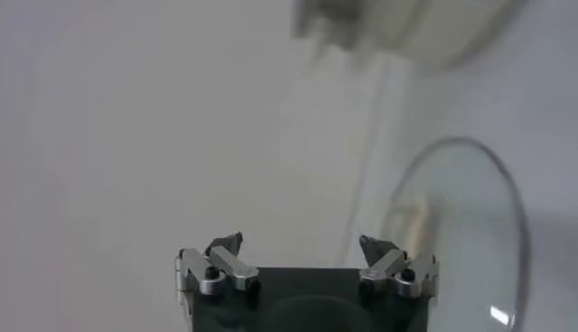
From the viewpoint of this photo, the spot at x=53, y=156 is sixty-seven centimetres away.
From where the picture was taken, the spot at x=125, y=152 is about sixty-seven centimetres away.
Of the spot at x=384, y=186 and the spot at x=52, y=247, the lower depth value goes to the spot at x=384, y=186.
